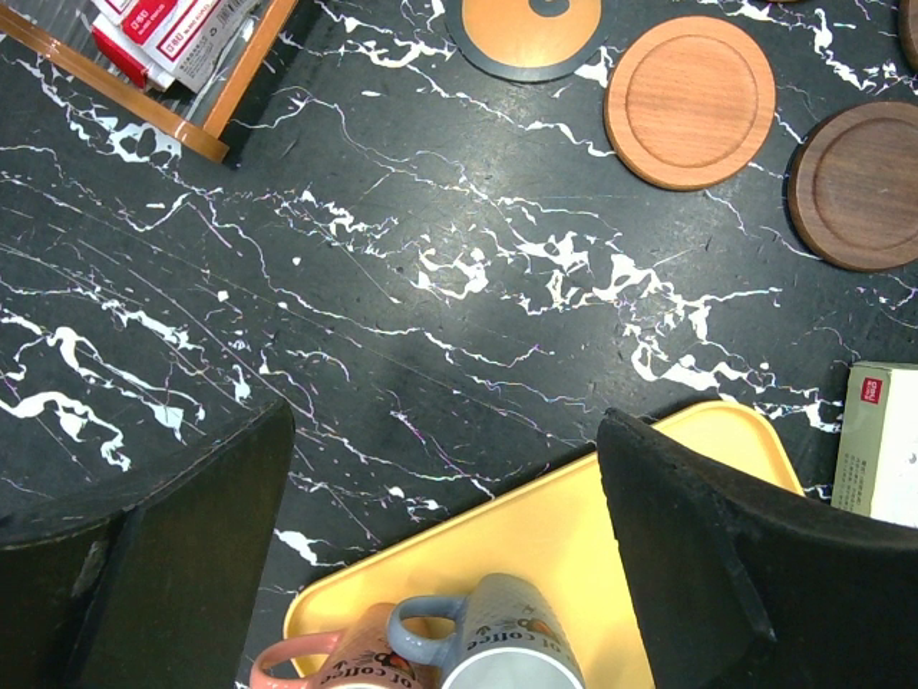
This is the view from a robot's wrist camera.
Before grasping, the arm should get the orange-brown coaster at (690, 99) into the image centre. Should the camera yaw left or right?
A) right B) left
A

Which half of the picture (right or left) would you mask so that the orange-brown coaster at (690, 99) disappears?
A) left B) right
B

